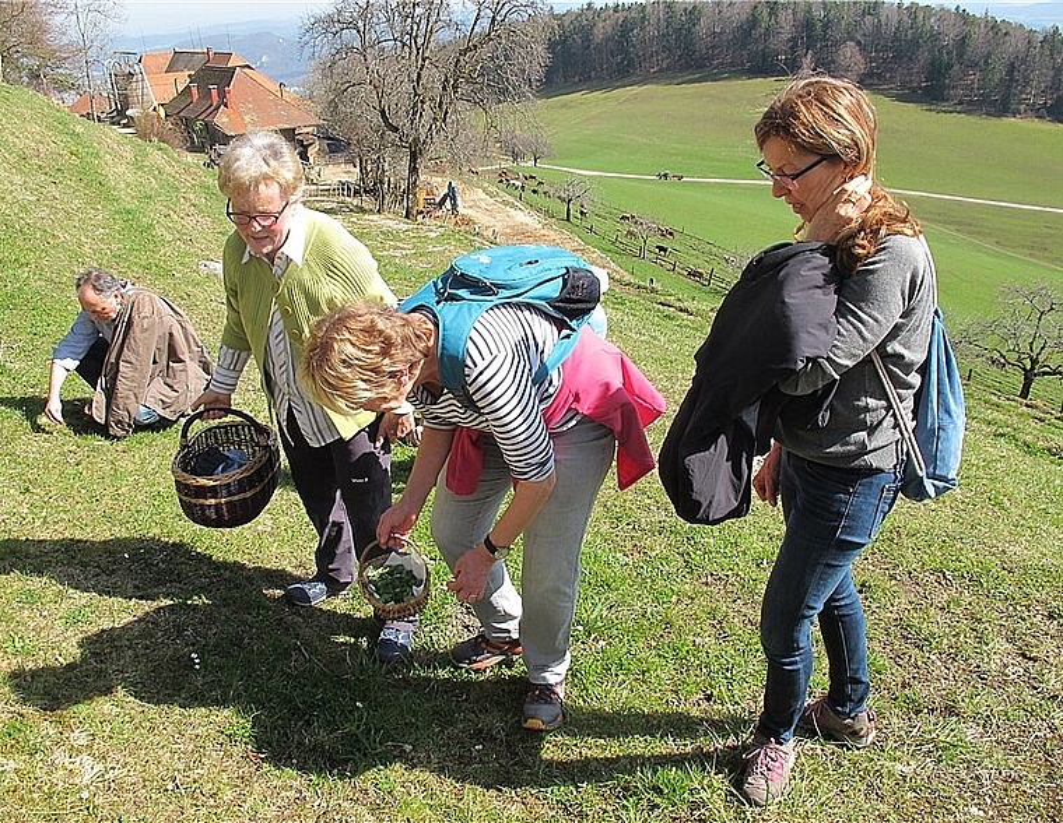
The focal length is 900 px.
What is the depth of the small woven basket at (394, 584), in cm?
342.3
